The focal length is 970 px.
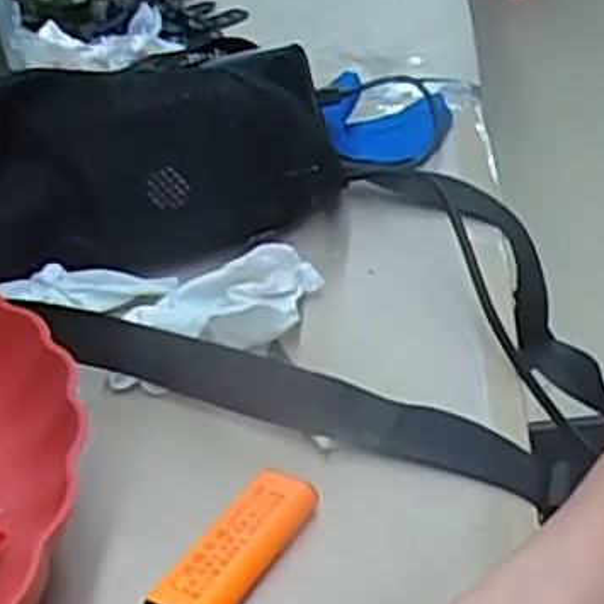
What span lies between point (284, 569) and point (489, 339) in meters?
0.158

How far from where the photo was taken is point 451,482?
1.164 feet

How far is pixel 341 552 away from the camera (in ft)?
1.080

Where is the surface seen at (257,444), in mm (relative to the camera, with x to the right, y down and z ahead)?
(-17, 56, 381)

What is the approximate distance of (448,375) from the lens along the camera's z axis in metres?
0.408

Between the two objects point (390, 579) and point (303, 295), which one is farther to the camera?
point (303, 295)

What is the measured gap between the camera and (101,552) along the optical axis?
0.335 m

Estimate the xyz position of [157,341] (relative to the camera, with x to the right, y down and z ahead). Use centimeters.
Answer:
(-5.8, 1.6, 39.6)

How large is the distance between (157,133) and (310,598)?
25.4 centimetres

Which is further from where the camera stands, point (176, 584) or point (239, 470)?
point (239, 470)

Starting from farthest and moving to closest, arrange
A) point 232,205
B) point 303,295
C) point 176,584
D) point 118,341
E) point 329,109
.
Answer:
1. point 329,109
2. point 232,205
3. point 303,295
4. point 118,341
5. point 176,584

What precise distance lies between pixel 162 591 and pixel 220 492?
66 mm

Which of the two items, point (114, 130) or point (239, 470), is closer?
point (239, 470)

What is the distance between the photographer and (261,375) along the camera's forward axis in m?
0.387

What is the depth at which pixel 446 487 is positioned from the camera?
353mm

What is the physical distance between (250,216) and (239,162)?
0.029 metres

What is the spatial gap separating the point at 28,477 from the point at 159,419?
6.3 cm

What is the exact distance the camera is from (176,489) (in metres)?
0.365

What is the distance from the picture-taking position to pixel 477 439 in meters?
0.367

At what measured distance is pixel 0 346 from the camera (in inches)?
14.81

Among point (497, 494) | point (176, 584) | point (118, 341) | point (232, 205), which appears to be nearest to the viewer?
point (176, 584)

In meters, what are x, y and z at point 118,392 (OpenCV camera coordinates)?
(-0.078, 0.038, 0.414)

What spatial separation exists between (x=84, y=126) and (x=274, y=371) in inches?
6.63
